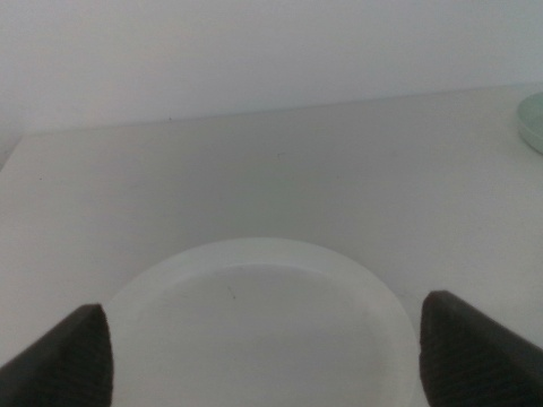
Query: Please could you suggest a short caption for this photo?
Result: White dish between dark gripper fingers
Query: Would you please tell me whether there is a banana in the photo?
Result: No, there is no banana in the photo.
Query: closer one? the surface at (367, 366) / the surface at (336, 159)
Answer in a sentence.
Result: Looking at the surface at (367, 366) and the surface at (336, 159), the camera sits closer to the surface at (367, 366).
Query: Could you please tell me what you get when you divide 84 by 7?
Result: It is 12.
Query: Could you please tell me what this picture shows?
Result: A round white dish sits on a pale surface between two dark gripper fingers, with part of a pale green object at the right edge.
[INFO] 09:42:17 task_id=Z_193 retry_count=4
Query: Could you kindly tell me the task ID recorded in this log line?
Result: The task ID is Z_193.
